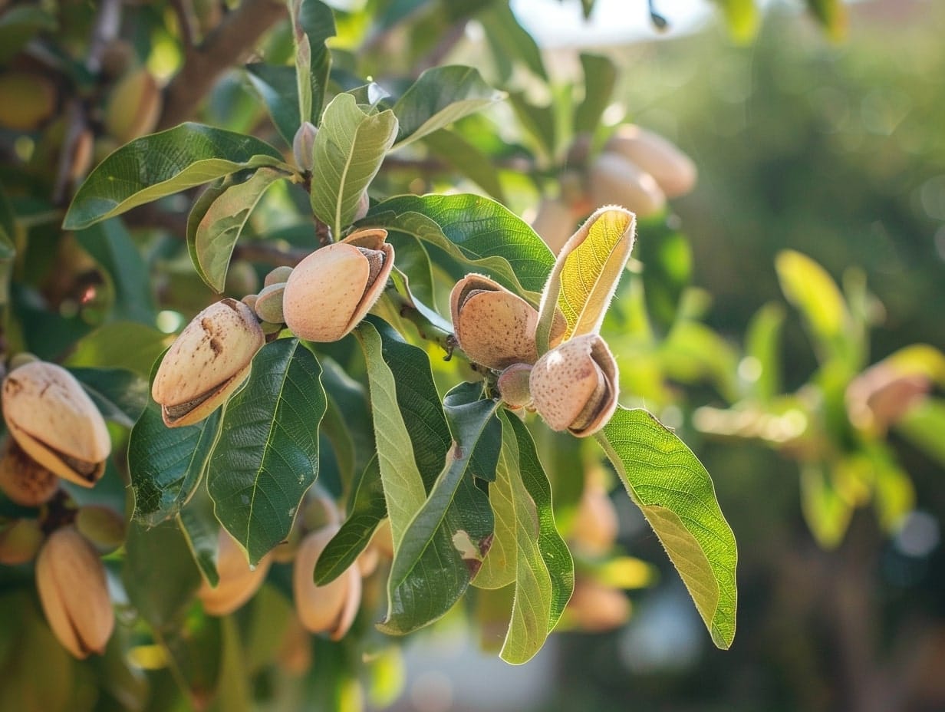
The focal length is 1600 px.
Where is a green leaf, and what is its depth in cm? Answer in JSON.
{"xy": [525, 565], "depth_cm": 42.1}
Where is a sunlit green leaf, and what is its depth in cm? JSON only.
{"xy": [444, 525], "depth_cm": 40.1}
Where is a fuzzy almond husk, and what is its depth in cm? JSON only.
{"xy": [74, 593], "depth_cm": 53.0}
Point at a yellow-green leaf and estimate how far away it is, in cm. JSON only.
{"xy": [587, 273], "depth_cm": 40.8}
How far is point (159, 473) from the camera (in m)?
0.44
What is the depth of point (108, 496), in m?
0.55
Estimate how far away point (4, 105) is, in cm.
69.4
